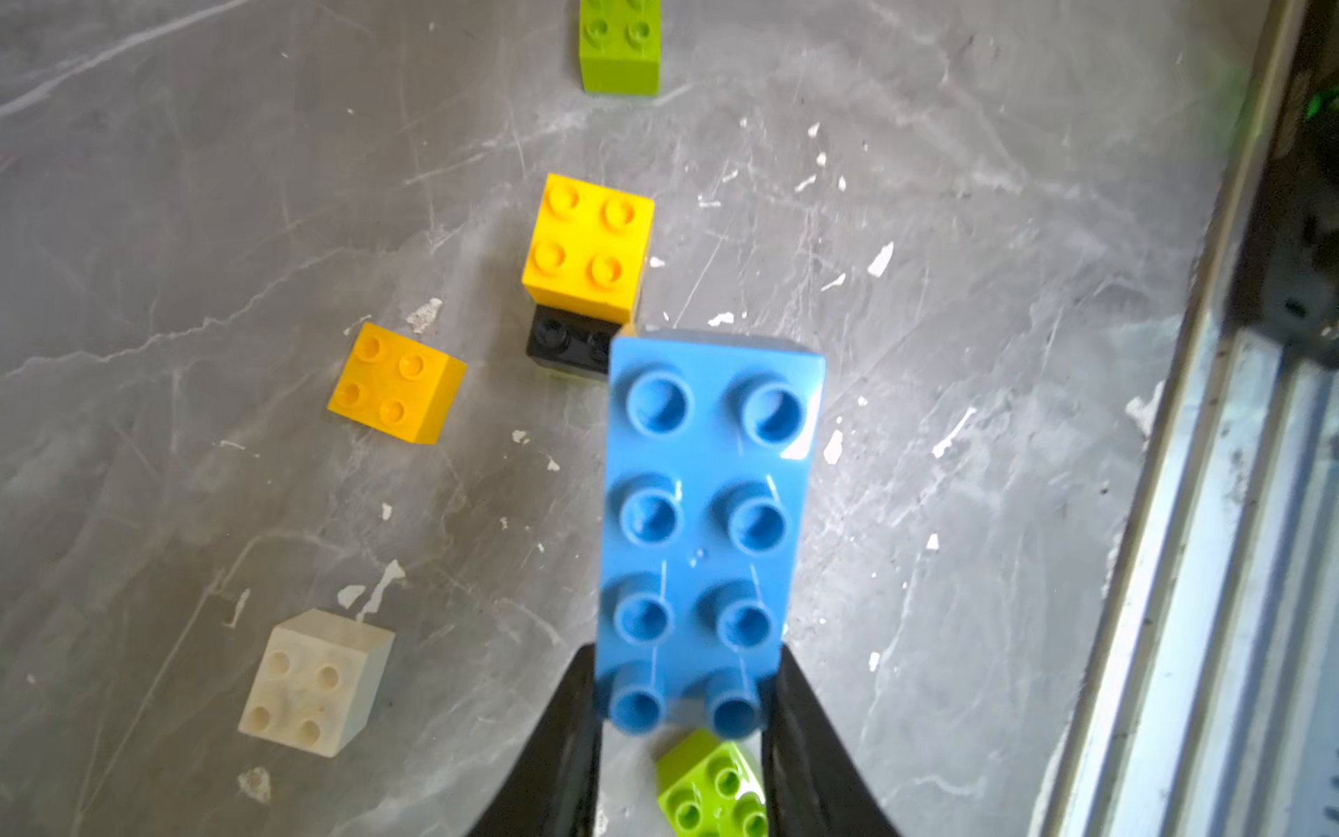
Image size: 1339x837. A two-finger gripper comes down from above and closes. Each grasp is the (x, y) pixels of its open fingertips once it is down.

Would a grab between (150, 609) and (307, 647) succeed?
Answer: No

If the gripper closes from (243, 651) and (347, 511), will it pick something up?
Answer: No

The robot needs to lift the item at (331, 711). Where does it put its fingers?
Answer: [[255, 650], [407, 693]]

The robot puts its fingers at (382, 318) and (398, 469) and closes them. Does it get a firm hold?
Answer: Yes

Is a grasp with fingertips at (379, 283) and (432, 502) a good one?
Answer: Yes

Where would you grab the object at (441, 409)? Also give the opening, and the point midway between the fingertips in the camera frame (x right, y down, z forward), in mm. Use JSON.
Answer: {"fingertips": [[339, 359], [476, 416]], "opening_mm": 54, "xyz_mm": [-99, -7, 176]}

